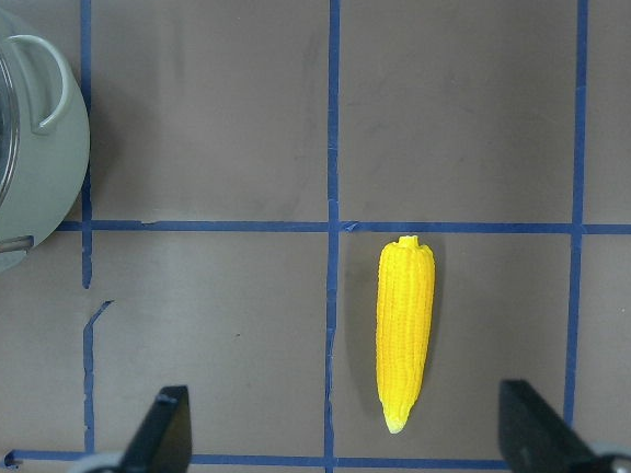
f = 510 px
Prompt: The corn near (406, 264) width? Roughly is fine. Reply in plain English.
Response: 48 millimeters or so.

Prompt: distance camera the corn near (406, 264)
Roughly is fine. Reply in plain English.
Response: It's 456 millimeters away.

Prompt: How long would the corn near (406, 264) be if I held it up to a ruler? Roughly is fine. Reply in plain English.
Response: Somewhere around 186 millimeters.

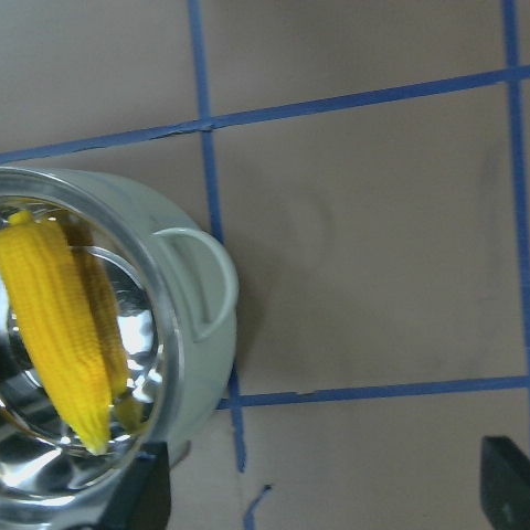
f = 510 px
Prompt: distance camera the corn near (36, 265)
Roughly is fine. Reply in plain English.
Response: It's 358 millimeters away.

